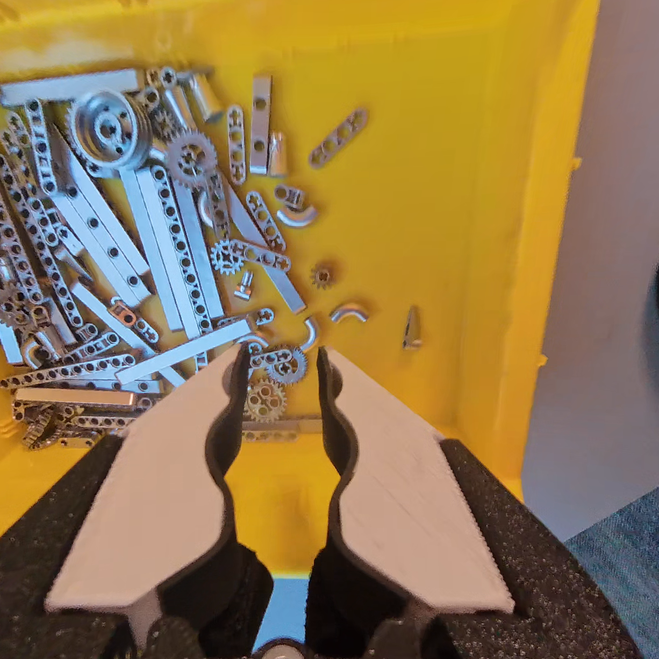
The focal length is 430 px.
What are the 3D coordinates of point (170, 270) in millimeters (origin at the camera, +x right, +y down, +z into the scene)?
(-82, -27, 220)

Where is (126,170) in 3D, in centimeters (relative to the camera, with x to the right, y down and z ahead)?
(-9.6, -7.1, 20.8)

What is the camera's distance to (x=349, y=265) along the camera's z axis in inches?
8.95

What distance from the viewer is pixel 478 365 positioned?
0.711 feet

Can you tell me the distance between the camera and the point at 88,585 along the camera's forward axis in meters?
0.057

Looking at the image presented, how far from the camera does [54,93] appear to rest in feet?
0.665

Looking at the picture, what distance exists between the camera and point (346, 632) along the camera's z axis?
163 millimetres

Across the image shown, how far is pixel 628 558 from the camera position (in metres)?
1.068

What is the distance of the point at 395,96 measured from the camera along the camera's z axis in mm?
211

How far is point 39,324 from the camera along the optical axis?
224 mm

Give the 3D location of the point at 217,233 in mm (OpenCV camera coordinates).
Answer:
(-56, -44, 216)

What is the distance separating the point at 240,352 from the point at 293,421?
0.126m

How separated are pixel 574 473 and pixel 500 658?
0.795 ft

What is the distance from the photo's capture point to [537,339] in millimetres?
188

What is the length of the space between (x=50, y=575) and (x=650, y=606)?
4.977 feet
